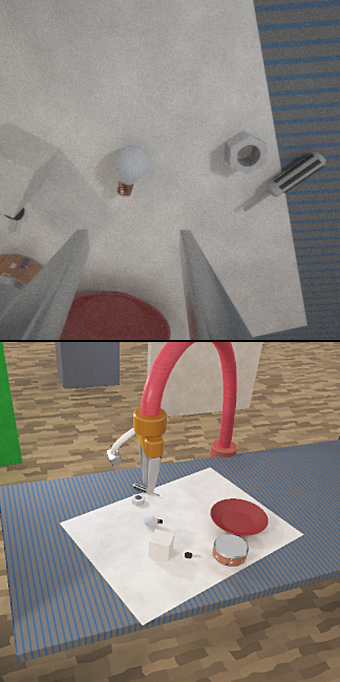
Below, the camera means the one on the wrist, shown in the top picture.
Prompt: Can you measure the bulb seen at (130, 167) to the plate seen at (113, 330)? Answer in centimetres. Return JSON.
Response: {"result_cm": 27.1}

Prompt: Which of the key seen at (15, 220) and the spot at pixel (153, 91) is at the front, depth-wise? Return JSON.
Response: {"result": "spot at pixel (153, 91)"}

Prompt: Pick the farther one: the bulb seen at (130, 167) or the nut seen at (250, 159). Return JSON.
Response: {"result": "nut"}

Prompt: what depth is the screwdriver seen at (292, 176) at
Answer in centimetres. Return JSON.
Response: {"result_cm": 21.4}

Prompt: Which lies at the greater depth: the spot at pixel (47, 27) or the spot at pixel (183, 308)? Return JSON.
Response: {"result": "spot at pixel (183, 308)"}

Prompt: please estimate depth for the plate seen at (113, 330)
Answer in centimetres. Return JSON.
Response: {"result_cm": 32.2}

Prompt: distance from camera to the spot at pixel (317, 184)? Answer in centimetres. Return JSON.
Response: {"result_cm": 23.8}

